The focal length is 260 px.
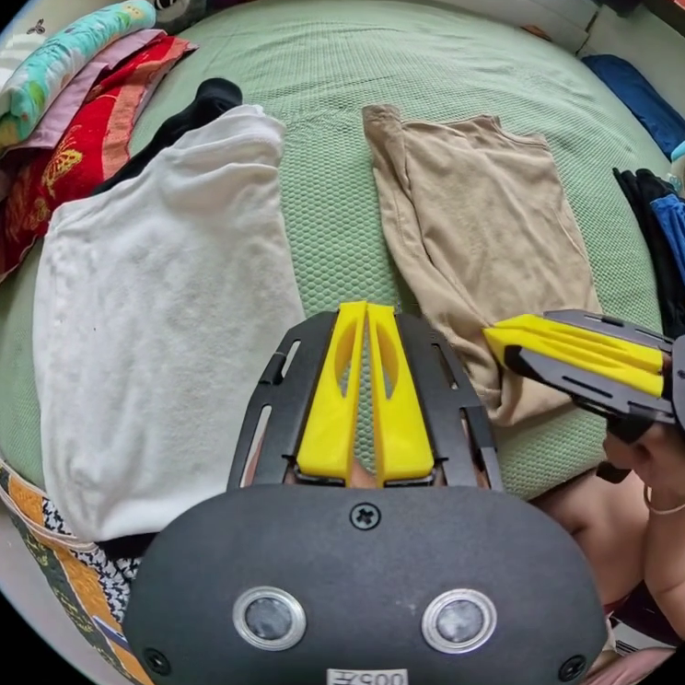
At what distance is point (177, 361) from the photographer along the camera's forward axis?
19.8 cm

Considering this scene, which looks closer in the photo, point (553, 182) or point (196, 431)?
point (196, 431)

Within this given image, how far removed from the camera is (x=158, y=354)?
0.640 feet

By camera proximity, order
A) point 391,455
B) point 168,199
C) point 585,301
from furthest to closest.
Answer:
point 585,301 > point 168,199 > point 391,455

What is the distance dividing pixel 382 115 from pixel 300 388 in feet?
1.135

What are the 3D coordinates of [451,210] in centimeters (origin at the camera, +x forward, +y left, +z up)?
(26.6, -12.9, 15.9)

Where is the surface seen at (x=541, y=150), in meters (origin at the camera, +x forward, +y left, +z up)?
(0.268, -0.325, 0.317)

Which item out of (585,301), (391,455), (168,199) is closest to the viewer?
(391,455)

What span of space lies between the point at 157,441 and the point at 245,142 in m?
0.262

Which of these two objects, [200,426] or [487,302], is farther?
[487,302]

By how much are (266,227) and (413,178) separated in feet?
0.675

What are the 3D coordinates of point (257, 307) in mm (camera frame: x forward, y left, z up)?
(196, 67, 27)

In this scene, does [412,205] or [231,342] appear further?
[412,205]

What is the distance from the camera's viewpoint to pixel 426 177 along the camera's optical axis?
268 millimetres

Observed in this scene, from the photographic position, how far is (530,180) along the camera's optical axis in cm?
27.6

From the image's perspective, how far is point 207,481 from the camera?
0.684 feet

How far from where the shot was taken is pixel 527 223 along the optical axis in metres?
0.271

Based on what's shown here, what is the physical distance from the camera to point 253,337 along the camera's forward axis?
7.99 inches

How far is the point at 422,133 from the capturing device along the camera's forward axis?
270 mm

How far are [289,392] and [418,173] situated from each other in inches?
12.25

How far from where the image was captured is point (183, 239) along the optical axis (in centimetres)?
19.1

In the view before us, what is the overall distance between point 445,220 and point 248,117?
0.235m

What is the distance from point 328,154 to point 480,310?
28.9 centimetres
